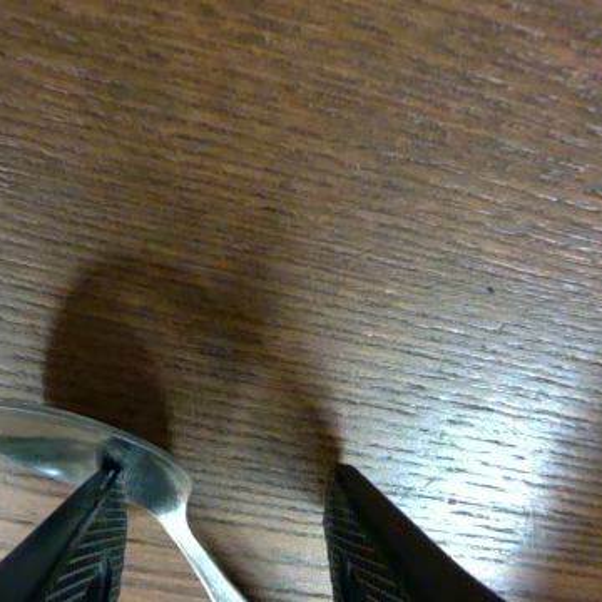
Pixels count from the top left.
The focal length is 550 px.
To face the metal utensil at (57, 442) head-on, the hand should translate 28 millimetres left and 10 millimetres up.
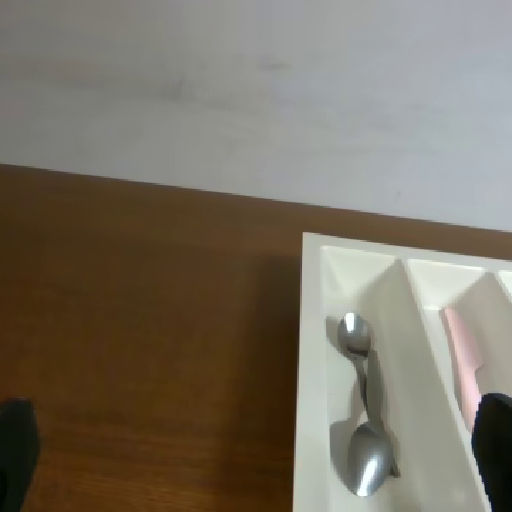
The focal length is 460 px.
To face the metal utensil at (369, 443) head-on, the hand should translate 66 millimetres right and 149 millimetres down.
